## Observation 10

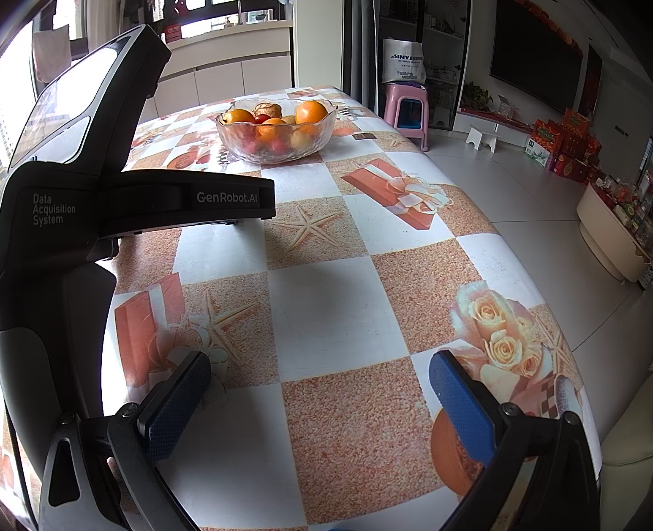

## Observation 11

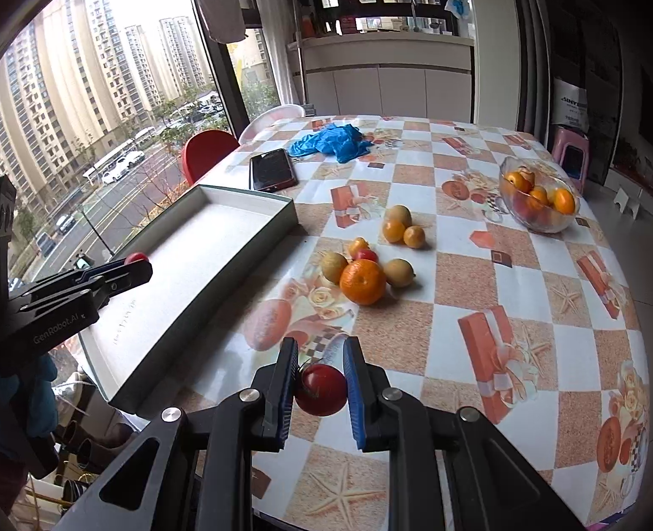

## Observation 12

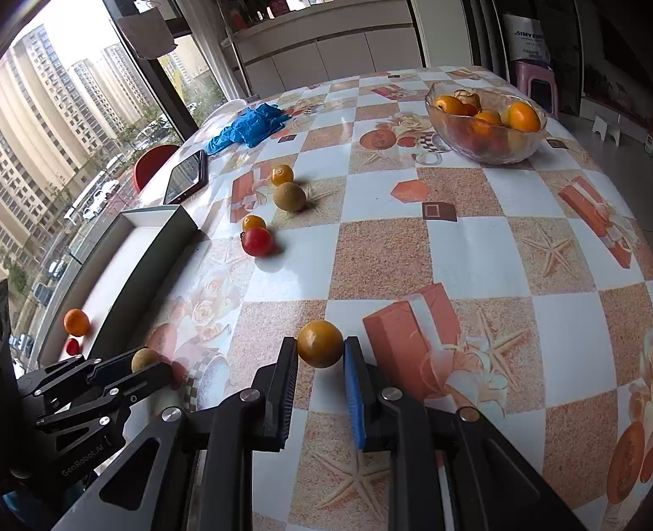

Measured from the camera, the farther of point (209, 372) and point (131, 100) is point (131, 100).
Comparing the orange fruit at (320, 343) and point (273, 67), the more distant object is point (273, 67).
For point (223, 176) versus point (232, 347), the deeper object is point (223, 176).
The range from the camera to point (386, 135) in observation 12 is 26.5 centimeters.
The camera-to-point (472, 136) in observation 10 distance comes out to 184.0 centimeters.
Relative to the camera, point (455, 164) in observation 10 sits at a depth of 156.0 centimeters.
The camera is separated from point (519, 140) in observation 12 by 15.0 centimeters.
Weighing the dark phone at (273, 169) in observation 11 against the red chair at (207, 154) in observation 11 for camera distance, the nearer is the dark phone.
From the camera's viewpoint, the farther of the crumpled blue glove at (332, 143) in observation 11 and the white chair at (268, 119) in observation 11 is the white chair.
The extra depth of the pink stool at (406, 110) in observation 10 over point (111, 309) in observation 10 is 131.4 centimeters.
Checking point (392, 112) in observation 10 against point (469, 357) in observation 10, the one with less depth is point (469, 357) in observation 10.
